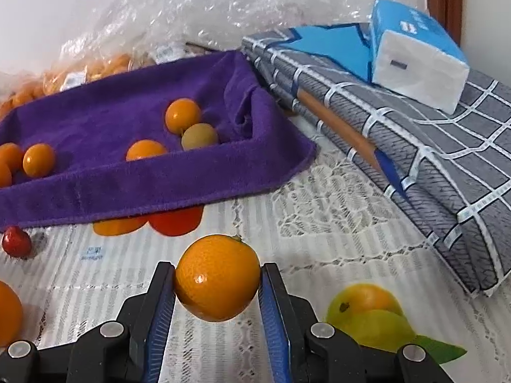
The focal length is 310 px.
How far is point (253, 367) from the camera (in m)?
0.124
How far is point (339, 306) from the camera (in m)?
0.138
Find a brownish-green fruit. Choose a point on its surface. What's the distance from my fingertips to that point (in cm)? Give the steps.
Where the fingertips would meet: at (219, 278), depth ≈ 12.9 cm
Brownish-green fruit: at (199, 135), depth ≈ 22.7 cm
Ahead = object depth - fingertip depth = 22.7 - 12.9 = 9.8 cm
Right of the fingertips ≈ -1.4 cm
Down from the fingertips ≈ -7.9 cm
Total distance = sqrt(ahead^2 + right^2 + down^2) = sqrt(9.8^2 + (-1.4)^2 + (-7.9)^2) = 12.7 cm
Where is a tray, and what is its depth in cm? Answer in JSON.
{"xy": [110, 192], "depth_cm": 20.2}
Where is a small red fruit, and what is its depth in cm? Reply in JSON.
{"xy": [17, 242], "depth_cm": 19.2}
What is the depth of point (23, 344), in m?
0.065
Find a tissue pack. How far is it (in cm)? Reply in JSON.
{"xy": [413, 57], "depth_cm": 20.5}
